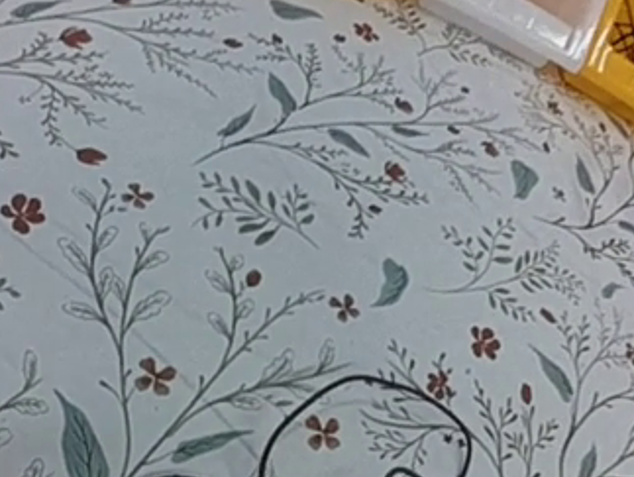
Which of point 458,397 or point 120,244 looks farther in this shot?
point 458,397

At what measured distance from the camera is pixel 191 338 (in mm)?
230

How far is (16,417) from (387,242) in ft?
0.565

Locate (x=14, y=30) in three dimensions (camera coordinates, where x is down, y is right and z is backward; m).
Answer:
(-0.100, -0.138, -0.280)

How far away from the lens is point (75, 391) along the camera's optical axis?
202 mm

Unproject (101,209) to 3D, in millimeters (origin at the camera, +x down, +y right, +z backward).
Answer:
(-12, -82, -245)

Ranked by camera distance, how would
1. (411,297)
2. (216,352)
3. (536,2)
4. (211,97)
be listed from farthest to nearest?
(536,2) → (211,97) → (411,297) → (216,352)

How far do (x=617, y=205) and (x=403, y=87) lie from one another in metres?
0.158

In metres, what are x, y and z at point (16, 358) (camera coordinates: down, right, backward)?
(0.038, -0.098, -0.200)

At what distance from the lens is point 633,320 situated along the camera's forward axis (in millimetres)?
341

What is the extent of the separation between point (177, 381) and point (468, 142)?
22.0 cm

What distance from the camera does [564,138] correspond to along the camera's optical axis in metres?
0.413

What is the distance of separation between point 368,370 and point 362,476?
4.3 centimetres

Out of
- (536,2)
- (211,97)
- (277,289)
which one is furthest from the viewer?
(536,2)

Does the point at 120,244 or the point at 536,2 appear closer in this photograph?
the point at 120,244

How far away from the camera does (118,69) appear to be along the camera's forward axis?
0.290 meters

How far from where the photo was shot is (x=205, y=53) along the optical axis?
0.319 m

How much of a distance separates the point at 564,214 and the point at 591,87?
14.2 cm

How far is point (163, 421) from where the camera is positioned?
209mm

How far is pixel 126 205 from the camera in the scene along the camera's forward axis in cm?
25.1

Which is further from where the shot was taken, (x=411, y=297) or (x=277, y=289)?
(x=411, y=297)

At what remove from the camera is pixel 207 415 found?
216 millimetres

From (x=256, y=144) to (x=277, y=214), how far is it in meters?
0.039
